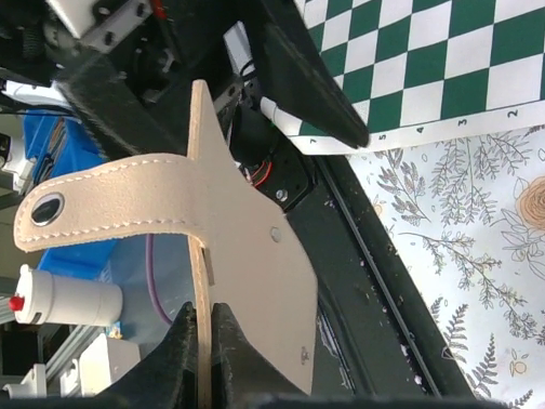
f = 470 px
Operator: Would translating the floral cloth at pixel (521, 211) in the image's +x direction increase its horizontal distance from the gripper?
Robot: yes
Operator: Left or right: in which direction does the chessboard at pixel (459, 61) need to move to be horizontally centred, with the camera kept still?
Robot: left
Operator: The floral cloth at pixel (521, 211) stays where it is. Does the chessboard at pixel (459, 61) need to move up or down in the image to get there?
Robot: down
